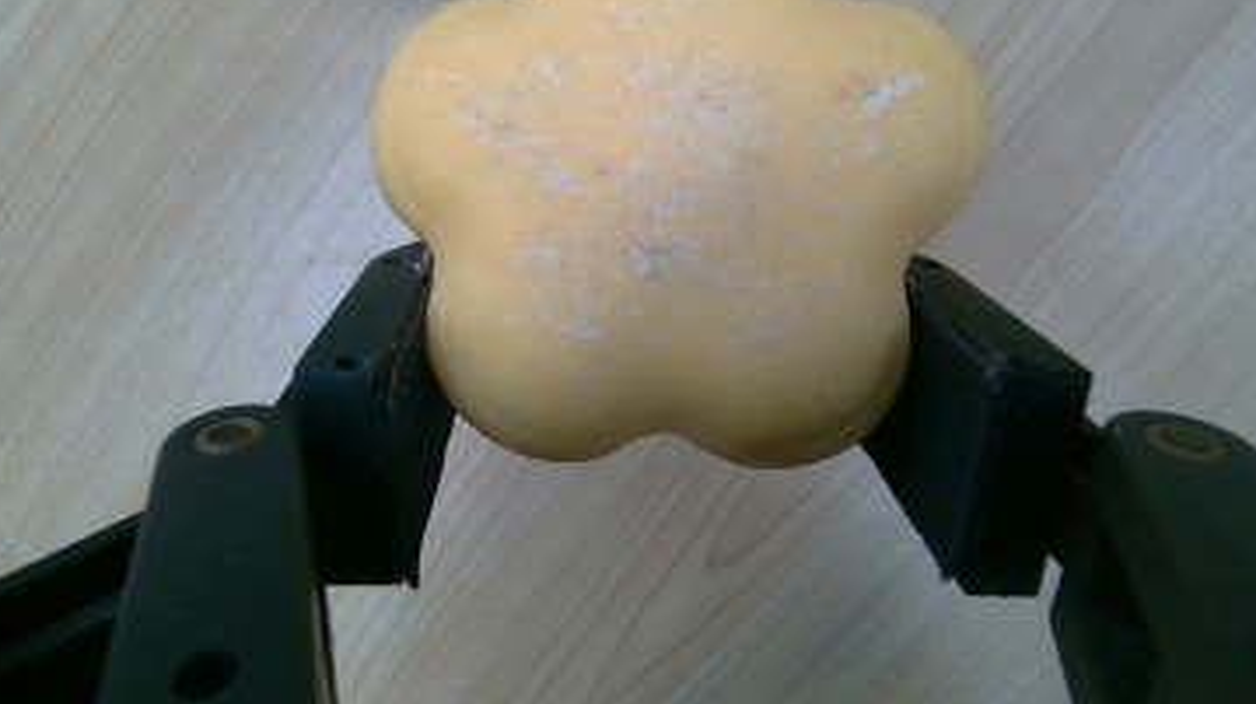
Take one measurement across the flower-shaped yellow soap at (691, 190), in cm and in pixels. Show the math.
True span: about 5.4 cm
Opposite edges: (388, 75), (901, 270)
Apparent span = sqrt((901 - 388)^2 + (270 - 75)^2) = 549 px
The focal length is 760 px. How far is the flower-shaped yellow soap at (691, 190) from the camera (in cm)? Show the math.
Depth = focal length * true span / apparent span = 760 * 5.4 / 549 = 7.5 cm
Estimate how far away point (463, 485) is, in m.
0.181
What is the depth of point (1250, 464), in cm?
6.4
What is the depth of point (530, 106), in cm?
7.1
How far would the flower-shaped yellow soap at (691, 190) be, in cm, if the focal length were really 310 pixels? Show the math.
Depth = focal length * true span / apparent span = 310 * 5.4 / 549 = 3.0 cm
